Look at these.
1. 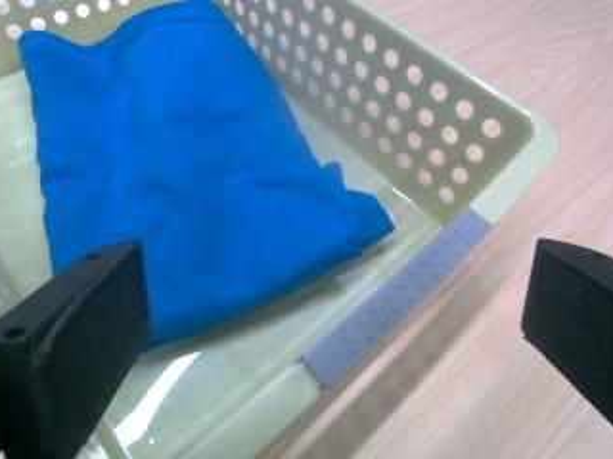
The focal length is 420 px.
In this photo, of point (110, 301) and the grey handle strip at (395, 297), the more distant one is the grey handle strip at (395, 297).
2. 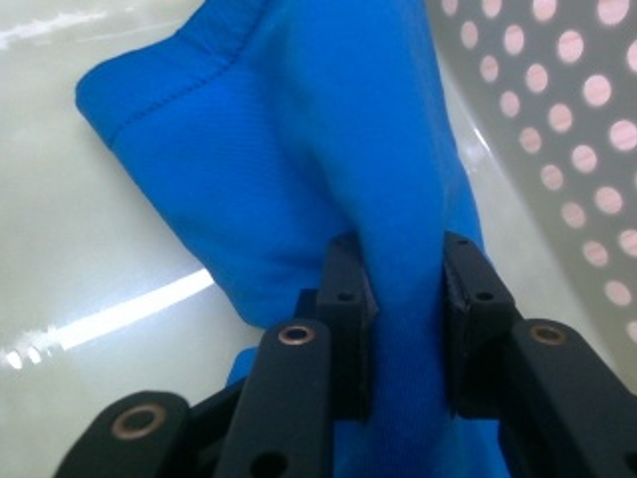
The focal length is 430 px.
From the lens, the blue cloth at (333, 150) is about 0.09 m away.
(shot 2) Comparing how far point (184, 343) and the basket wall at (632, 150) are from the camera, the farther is point (184, 343).
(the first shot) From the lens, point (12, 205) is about 0.21 m away.
